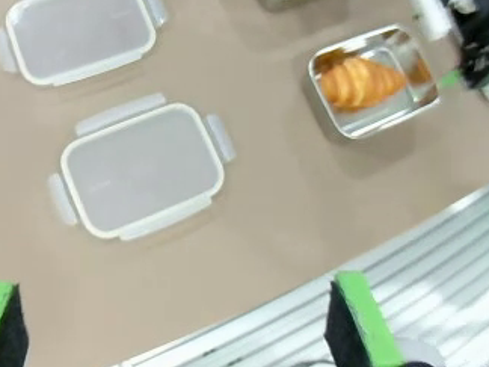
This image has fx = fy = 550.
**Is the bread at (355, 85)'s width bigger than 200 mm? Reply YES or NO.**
NO

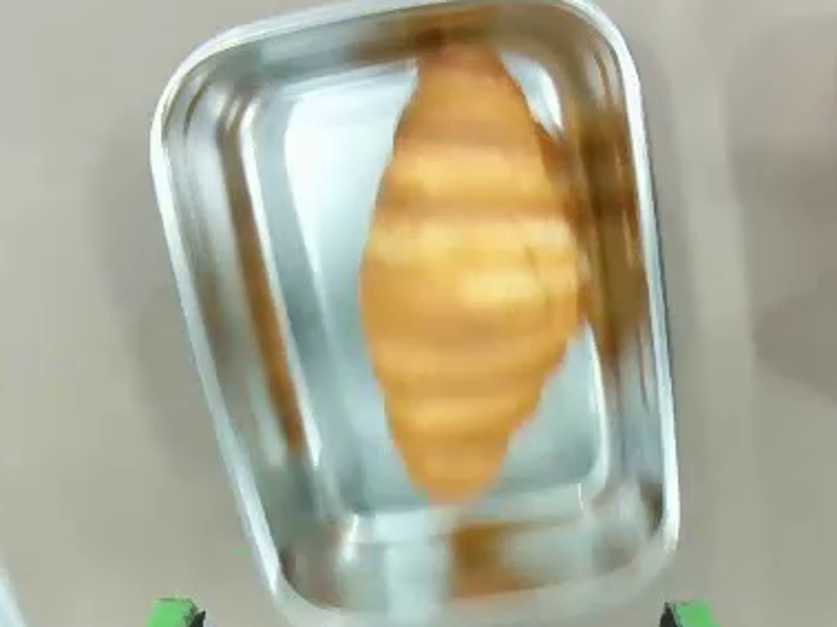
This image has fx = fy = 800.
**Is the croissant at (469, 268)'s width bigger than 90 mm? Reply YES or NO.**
NO

